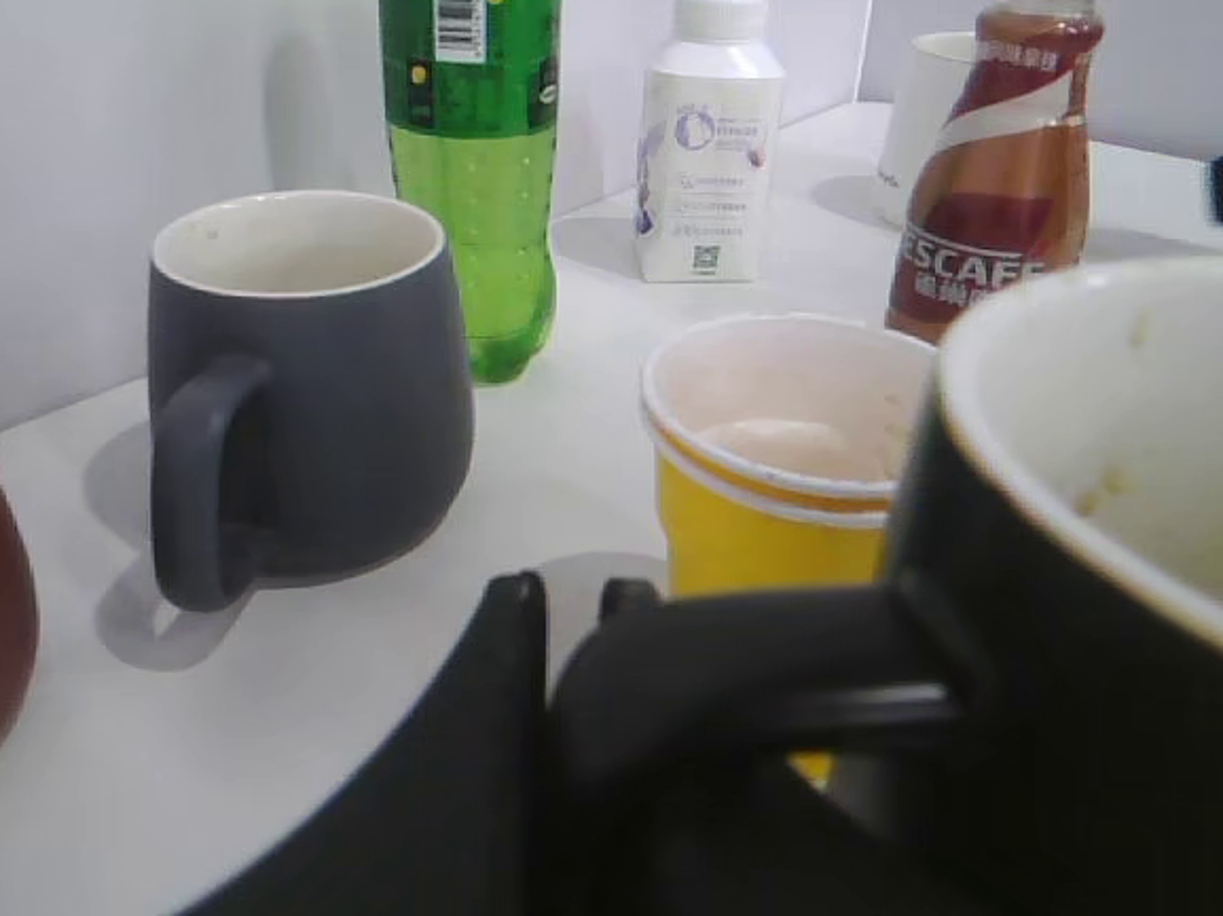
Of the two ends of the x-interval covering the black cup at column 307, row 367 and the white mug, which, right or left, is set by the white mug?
right

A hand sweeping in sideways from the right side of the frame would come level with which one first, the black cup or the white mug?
the white mug

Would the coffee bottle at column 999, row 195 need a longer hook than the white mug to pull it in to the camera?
no

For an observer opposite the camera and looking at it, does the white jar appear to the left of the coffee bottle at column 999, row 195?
no

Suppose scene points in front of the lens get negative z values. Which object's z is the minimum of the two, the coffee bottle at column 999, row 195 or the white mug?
the white mug

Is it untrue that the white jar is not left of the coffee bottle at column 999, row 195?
yes

